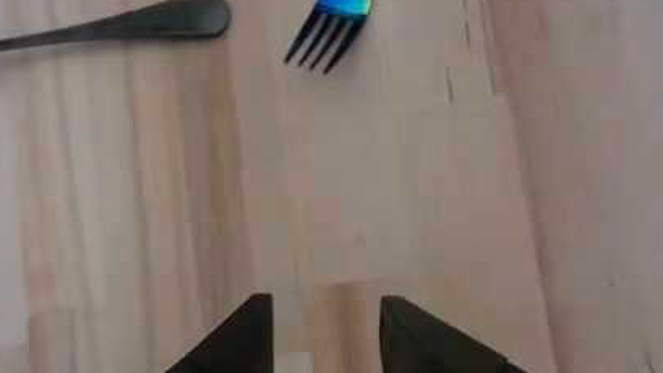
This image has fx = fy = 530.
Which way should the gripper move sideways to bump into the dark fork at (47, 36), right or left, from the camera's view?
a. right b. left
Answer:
b
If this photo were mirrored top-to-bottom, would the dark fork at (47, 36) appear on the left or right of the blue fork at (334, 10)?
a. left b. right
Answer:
a
